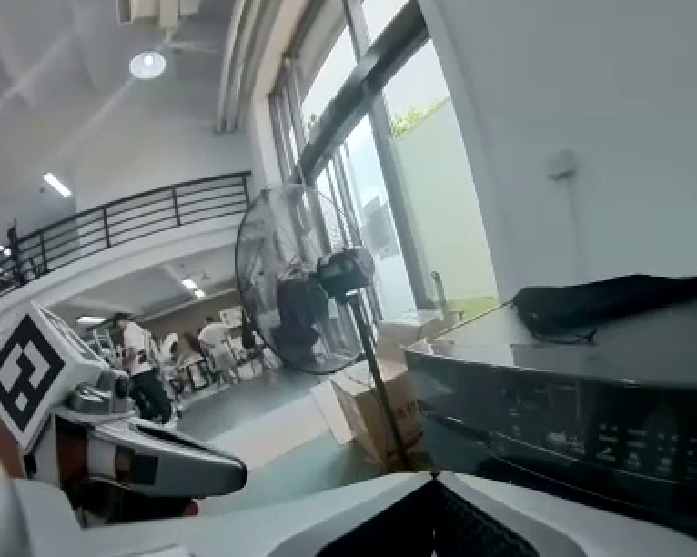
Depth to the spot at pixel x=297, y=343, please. 3932 mm from the camera.
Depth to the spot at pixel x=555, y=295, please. 380 mm from the camera.
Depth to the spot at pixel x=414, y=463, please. 1096 mm from the camera.
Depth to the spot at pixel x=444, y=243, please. 1630 mm from the camera.
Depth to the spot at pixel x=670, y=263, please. 430 mm from the camera.
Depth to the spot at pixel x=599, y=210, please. 615 mm from the camera.
